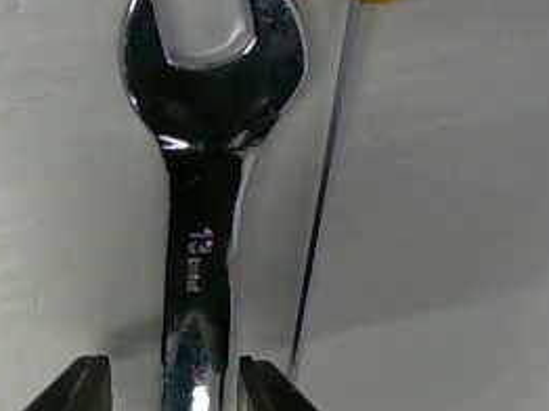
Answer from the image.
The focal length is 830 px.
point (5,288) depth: 14.0 centimetres
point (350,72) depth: 13.4 centimetres
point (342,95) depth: 13.6 centimetres
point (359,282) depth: 15.1 centimetres
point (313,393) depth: 16.0 centimetres
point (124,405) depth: 15.4 centimetres
